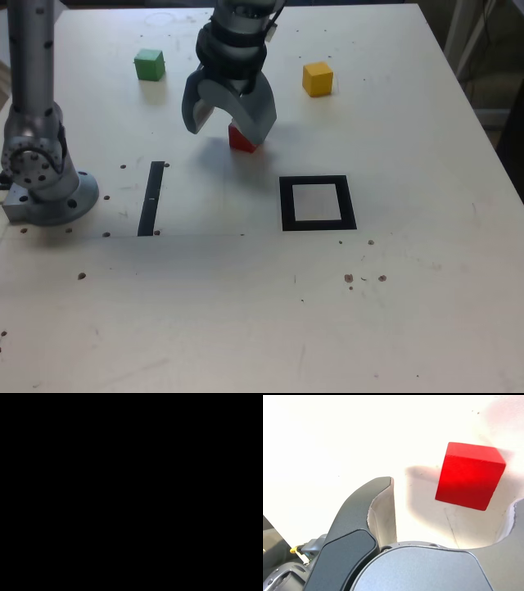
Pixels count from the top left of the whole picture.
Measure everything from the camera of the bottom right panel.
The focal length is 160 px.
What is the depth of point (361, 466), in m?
0.194
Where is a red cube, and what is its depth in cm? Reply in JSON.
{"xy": [470, 474], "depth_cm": 11.4}
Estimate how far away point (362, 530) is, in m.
0.074
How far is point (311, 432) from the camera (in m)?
0.194
